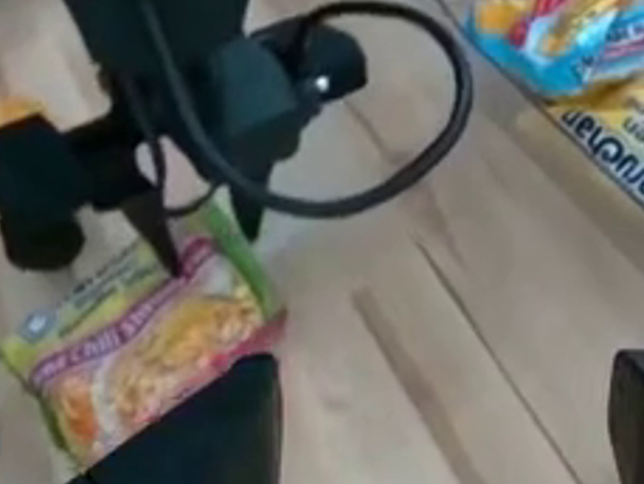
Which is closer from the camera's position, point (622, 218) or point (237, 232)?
point (622, 218)

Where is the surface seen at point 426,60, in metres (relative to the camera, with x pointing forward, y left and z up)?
(0.538, -0.062, 0.107)

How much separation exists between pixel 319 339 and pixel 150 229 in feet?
0.329

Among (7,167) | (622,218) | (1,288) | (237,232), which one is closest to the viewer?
(7,167)

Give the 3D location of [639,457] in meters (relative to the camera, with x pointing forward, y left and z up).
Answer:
(0.107, -0.038, -0.026)

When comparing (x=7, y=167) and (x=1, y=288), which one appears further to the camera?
(x=1, y=288)

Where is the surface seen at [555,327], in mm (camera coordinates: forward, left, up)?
(429, -111, -41)

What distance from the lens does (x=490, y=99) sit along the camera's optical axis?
50.7 centimetres

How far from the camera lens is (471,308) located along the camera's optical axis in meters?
0.449

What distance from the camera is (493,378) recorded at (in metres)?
0.427

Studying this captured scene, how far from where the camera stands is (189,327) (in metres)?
0.449

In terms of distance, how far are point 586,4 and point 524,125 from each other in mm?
84

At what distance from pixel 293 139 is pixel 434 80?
0.169m

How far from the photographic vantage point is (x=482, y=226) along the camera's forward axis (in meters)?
0.470

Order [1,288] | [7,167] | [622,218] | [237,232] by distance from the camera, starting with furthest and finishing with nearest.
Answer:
[1,288]
[237,232]
[622,218]
[7,167]

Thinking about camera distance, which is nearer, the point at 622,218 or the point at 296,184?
the point at 622,218

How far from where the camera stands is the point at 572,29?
42.3 centimetres

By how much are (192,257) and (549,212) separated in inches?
7.23

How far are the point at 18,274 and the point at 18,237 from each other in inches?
1.71

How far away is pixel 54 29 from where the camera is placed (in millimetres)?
664

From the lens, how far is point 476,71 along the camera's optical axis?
20.47 inches

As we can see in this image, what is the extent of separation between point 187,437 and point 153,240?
0.372 m

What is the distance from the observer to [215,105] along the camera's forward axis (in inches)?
14.24
